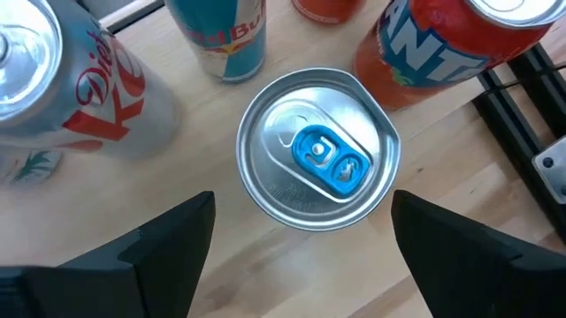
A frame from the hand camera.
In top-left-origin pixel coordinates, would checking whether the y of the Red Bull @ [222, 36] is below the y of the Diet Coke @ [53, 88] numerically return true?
yes

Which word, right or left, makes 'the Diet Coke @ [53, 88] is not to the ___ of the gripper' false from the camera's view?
left

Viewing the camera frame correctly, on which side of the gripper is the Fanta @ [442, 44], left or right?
right

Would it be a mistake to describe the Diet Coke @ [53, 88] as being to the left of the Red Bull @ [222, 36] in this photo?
no

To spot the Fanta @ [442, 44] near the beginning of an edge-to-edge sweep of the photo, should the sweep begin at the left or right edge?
right

